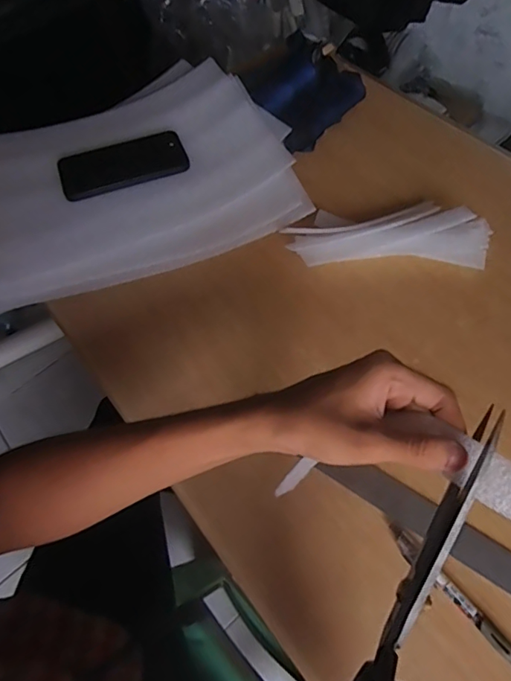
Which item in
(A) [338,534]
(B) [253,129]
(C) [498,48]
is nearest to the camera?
(A) [338,534]

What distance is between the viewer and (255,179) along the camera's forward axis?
22.37 inches

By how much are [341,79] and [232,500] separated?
55.7 cm

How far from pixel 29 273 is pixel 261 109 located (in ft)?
1.158

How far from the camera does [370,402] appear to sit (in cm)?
29.5

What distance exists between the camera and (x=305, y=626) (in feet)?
1.327

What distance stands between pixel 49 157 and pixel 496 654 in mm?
679

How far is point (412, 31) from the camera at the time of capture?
1.171m

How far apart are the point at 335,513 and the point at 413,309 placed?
8.62 inches

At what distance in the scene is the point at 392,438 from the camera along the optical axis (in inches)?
11.16

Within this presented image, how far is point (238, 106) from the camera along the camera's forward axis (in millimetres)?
619

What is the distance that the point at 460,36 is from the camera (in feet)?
3.684

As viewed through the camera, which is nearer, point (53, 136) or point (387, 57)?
point (53, 136)

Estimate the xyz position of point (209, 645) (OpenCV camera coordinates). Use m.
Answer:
(-0.055, 0.358, 0.611)

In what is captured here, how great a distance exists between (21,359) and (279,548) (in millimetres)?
1133

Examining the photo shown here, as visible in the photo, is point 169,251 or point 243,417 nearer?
point 243,417

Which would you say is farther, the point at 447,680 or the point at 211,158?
the point at 211,158

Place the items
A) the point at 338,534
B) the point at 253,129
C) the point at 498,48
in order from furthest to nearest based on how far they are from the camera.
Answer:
1. the point at 498,48
2. the point at 253,129
3. the point at 338,534

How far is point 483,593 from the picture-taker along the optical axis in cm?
40.5

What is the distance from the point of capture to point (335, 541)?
1.422 feet

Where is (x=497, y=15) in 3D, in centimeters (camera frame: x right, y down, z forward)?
(54.8, -73.8, 104.7)

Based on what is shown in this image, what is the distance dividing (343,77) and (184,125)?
230mm

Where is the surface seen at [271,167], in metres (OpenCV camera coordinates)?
(0.019, -0.209, 0.570)
